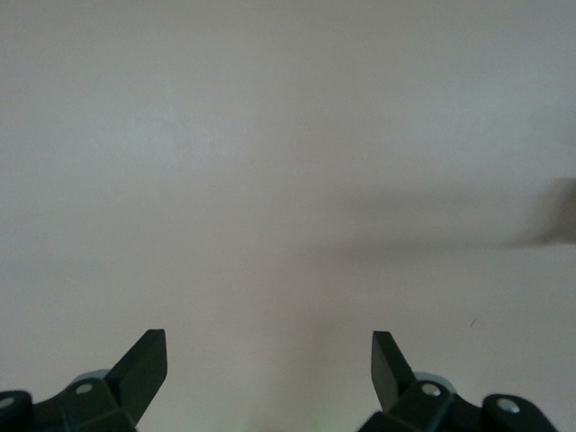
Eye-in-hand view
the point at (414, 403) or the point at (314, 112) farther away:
point at (314, 112)
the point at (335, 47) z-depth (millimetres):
569
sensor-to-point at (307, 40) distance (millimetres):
566
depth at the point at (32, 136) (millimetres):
583
